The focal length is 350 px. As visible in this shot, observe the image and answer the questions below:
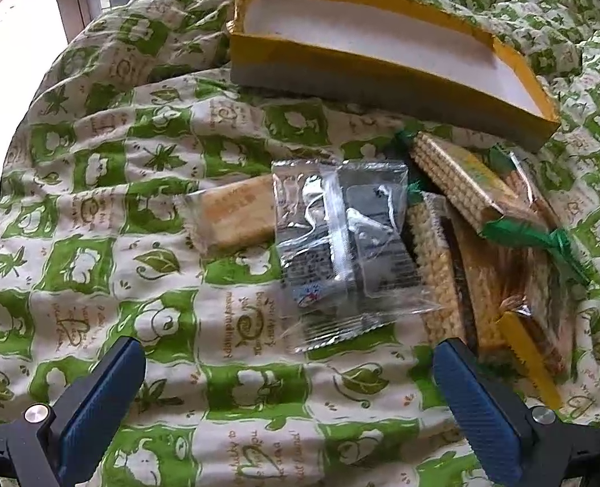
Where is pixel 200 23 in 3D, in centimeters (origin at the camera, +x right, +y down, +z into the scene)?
(-8.7, -19.6, 25.6)

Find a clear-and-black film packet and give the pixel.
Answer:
(341,238)

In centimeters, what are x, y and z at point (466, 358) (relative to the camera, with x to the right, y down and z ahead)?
(5.0, 3.5, 9.2)

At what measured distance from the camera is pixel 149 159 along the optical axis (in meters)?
0.199

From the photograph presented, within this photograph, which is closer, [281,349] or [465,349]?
[465,349]

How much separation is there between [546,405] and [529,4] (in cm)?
59.8

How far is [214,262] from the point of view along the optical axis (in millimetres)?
170

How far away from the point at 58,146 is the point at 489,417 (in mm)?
291

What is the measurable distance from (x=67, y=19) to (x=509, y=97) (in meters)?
1.427

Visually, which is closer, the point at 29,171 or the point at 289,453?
the point at 289,453

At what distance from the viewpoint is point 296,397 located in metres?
0.142

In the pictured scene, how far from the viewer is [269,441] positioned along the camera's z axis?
0.122 m

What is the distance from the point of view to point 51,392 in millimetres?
122

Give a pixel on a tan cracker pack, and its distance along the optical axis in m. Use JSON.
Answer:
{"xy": [232, 212], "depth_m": 0.184}

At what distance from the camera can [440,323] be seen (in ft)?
0.499

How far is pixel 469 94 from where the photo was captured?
0.222 m

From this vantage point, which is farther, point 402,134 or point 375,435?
point 402,134

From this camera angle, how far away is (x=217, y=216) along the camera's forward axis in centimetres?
18.0

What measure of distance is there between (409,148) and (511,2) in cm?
48.2

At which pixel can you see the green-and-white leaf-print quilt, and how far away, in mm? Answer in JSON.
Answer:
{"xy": [78, 266], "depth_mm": 154}
